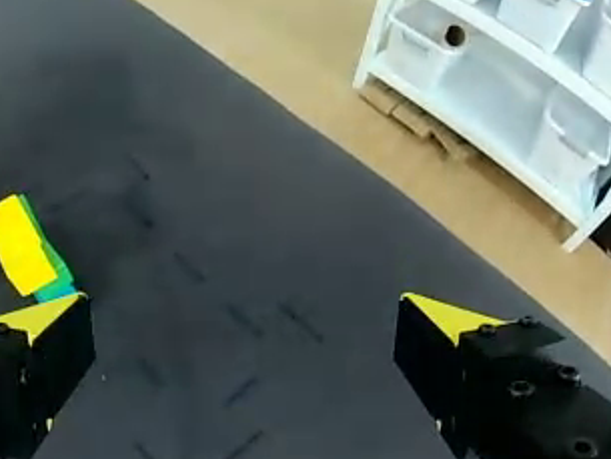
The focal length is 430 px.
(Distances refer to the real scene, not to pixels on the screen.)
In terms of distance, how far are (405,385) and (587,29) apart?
1.529 meters

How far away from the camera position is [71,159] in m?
0.381

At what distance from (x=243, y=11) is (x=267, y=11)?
0.127 m

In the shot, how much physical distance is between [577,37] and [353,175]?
56.15 inches

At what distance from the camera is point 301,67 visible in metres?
1.730

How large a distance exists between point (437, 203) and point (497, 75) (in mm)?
735

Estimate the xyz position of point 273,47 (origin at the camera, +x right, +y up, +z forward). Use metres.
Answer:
(-0.136, 0.819, 1.782)

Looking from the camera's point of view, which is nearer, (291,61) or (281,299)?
(281,299)

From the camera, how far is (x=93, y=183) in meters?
0.373

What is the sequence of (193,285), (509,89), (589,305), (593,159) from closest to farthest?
(193,285), (593,159), (589,305), (509,89)

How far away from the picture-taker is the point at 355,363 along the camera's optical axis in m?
0.335

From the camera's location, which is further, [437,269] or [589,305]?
[589,305]

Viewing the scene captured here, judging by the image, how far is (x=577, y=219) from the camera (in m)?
1.341

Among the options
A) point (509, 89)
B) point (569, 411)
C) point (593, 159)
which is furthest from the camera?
point (509, 89)

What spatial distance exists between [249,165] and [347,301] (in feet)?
0.557

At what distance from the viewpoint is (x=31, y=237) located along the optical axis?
238mm

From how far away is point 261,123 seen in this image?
46.1 cm

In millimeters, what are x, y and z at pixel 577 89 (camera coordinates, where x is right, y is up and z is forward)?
(870, 387, 1077)

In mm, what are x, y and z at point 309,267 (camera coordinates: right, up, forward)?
(4, -34, 376)

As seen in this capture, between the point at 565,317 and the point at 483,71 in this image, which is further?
the point at 483,71

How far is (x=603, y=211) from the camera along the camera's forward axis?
1252 mm

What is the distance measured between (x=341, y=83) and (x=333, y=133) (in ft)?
1.038

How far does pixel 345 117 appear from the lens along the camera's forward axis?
160.4cm
